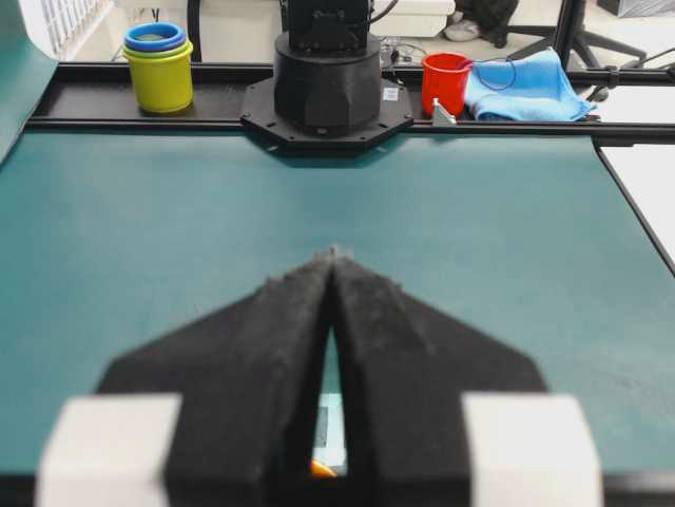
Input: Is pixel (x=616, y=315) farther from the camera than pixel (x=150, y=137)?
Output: no
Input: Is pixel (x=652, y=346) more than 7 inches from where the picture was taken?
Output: yes
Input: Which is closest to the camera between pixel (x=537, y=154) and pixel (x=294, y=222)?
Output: pixel (x=294, y=222)
